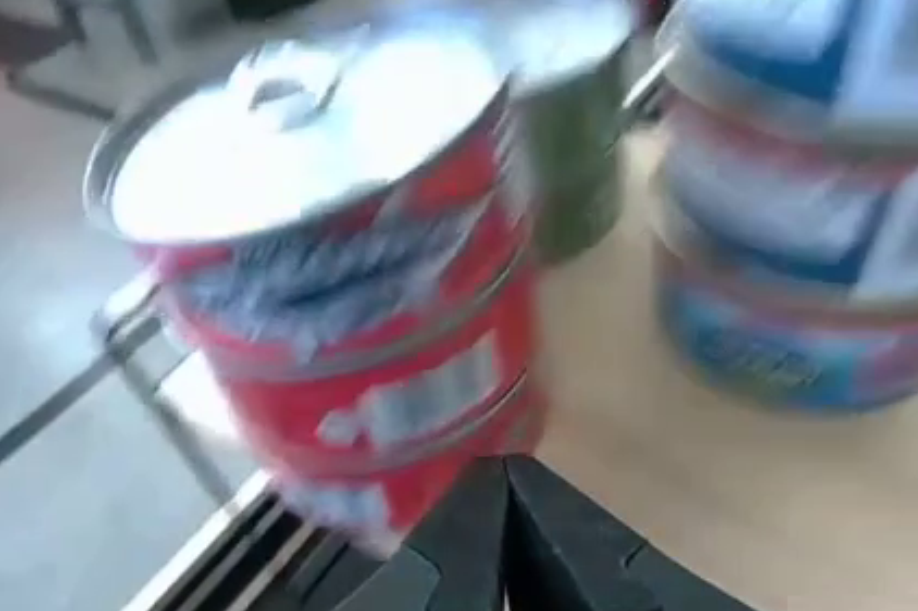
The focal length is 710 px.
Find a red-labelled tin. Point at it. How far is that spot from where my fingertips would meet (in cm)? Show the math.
Where the fingertips would meet: at (509, 490), depth ≈ 11.0 cm
Red-labelled tin: at (368, 501), depth ≈ 17.1 cm
Forward = object depth - fingertip depth = 17.1 - 11.0 = 6.1 cm
Right of the fingertips ≈ -2.8 cm
Down from the fingertips ≈ 1.3 cm
Total distance = √(forward² + right² + down²) = √(6.1² + (-2.8)² + 1.3²) = 6.8 cm
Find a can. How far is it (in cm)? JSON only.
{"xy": [877, 227], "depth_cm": 13.5}
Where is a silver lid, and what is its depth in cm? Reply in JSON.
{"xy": [244, 155], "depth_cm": 13.7}
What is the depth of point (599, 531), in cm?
7.7
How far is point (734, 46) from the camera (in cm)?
12.8
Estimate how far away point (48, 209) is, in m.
2.263
